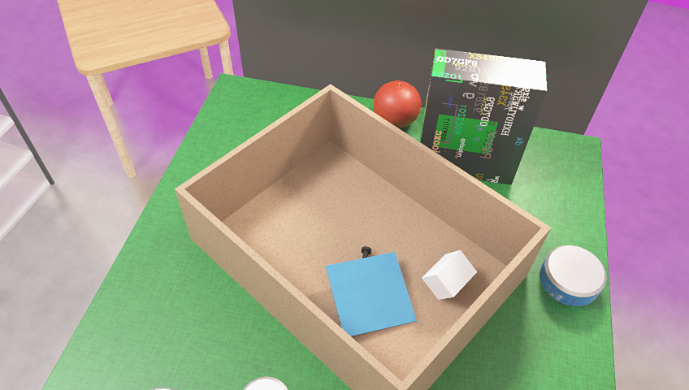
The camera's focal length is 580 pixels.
Q: Can you tell how far the point at [233, 16] is from the camera, in inches? Roughly is fine. Just the number.
A: 99
Q: Check if the block located at [449, 275] is closer to camera than the point at [270, 389]. Reply YES or NO.
A: NO
Q: how far is it the can located at [572, 275] to the tile located at [370, 294]
Measure in inches. Roughly is fine. Just the number.
A: 11
Q: What depth would a depth sensor at the camera report for the tile located at [370, 294], in inches? Roughly is fine. Just the number.
A: 32
Q: What distance is the can located at [572, 275] from the camera at, in inches? Roughly is fine. Just the number.
A: 32
Q: What depth would a depth sensor at the camera report for the point at [275, 185], in inches? Roughly is fine. Just the number.
A: 37
